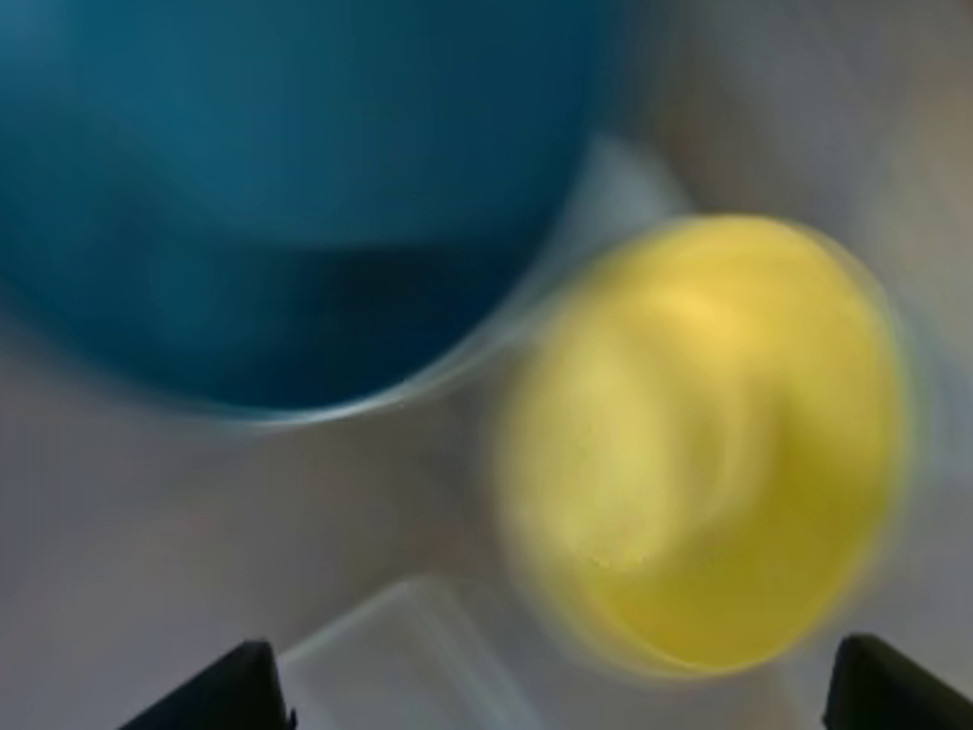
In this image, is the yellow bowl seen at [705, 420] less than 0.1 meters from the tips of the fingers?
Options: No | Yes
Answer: No
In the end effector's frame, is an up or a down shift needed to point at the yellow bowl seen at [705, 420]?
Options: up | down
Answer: down
